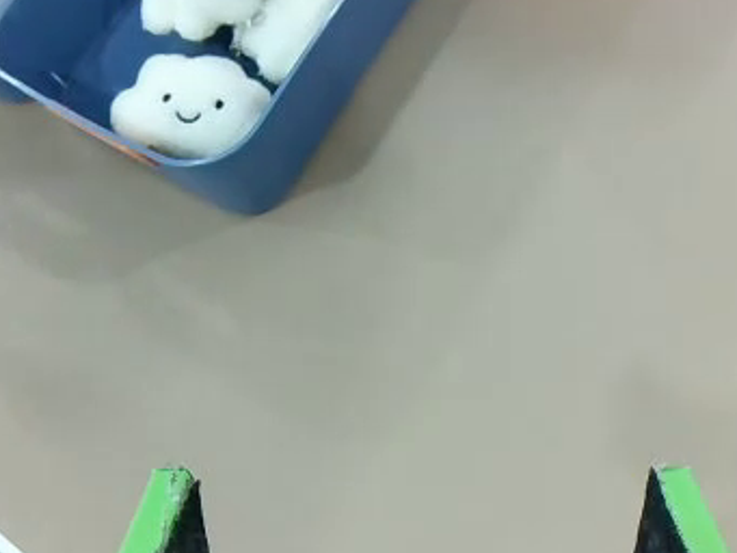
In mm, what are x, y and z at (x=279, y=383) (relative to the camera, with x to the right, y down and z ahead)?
(-50, 60, 438)

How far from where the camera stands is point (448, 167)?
46.1cm

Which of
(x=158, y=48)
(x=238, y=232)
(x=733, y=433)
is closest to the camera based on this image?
(x=733, y=433)

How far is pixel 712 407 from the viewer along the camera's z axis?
0.402m

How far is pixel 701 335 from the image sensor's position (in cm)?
41.4

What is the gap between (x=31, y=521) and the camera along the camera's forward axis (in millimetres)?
436

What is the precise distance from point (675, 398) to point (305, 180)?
25.0 centimetres

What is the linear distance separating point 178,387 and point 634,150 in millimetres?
304

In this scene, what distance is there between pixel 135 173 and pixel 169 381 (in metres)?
0.138

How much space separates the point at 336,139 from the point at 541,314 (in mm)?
163

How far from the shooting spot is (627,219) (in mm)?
438

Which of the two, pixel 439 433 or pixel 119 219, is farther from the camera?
pixel 119 219

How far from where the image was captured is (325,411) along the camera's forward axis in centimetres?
43.1

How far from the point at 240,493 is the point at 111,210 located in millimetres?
197

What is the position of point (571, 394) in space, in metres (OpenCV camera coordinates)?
(0.111, 0.064, 0.416)

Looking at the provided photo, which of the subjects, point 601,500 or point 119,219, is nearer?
point 601,500

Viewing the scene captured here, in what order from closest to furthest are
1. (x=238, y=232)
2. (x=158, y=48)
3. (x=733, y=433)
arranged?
1. (x=733, y=433)
2. (x=238, y=232)
3. (x=158, y=48)

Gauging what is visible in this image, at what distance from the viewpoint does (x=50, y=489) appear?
0.439m

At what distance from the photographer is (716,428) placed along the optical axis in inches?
15.70

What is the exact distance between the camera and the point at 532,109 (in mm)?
465

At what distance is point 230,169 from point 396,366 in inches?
5.54

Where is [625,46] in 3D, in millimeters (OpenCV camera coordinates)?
(163, -148, 469)
